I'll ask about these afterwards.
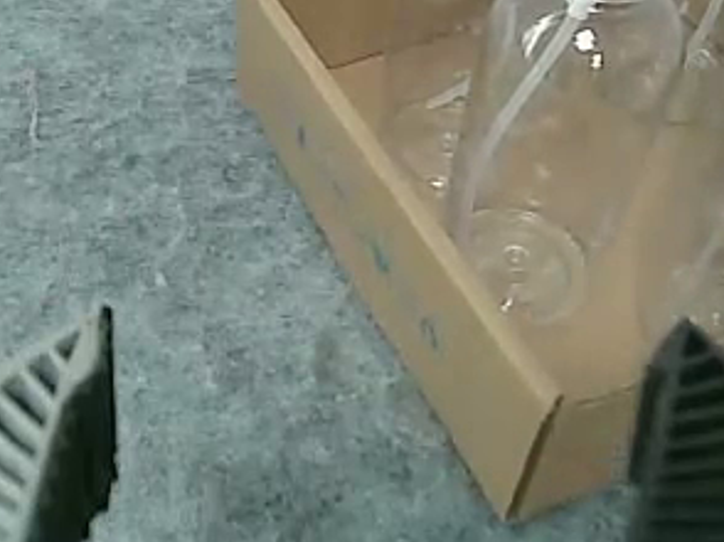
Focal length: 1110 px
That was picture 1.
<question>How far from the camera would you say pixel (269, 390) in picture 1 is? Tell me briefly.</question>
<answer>About 11.8 inches.</answer>
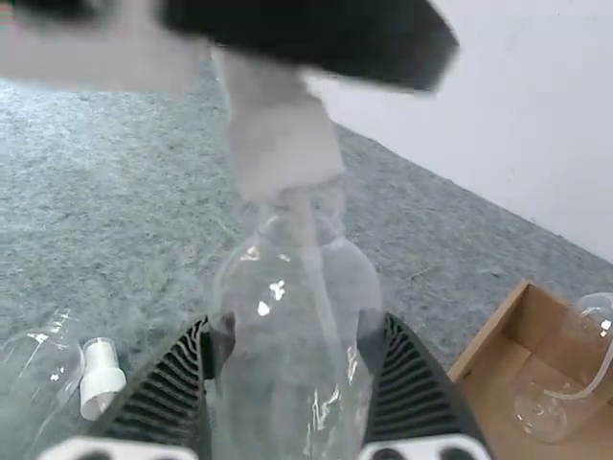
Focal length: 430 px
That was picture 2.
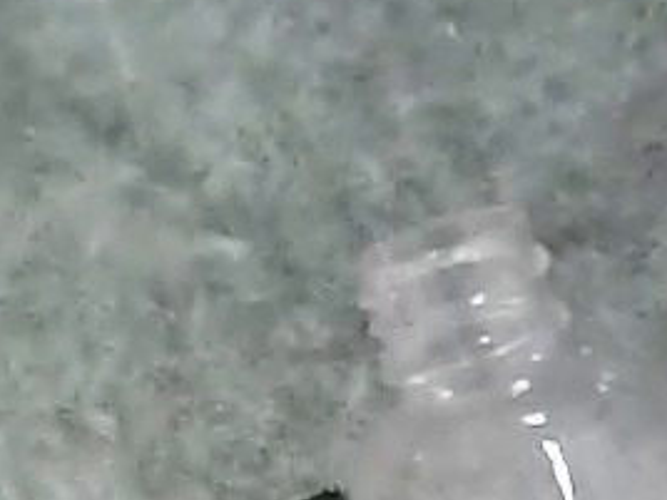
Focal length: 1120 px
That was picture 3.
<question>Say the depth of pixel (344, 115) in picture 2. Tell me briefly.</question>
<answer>The camera is 21.4 inches from pixel (344, 115) in picture 2.</answer>
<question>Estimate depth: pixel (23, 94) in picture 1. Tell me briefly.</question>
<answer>It's 14.1 inches away.</answer>
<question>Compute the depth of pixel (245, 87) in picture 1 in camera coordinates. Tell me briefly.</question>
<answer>13.7 inches from the camera.</answer>
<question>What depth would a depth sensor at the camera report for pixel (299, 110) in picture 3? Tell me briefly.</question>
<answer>Estimated at 5.4 inches.</answer>
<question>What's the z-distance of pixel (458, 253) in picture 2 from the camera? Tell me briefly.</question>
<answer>The camera is 14.9 inches from pixel (458, 253) in picture 2.</answer>
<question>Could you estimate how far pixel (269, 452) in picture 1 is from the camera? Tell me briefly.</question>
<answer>Depth: 11.4 inches.</answer>
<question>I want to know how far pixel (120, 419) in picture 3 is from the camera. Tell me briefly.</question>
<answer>5.9 inches from the camera.</answer>
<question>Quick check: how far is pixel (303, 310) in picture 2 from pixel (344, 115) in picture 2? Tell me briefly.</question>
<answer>Roughly 18.3 inches in a straight line.</answer>
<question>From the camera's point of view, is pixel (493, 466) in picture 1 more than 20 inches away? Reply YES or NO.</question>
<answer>NO</answer>
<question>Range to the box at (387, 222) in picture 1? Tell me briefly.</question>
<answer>The box at (387, 222) in picture 1 sits about 10.7 inches away.</answer>
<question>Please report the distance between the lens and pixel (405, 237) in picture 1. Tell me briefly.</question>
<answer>About 10.4 inches.</answer>
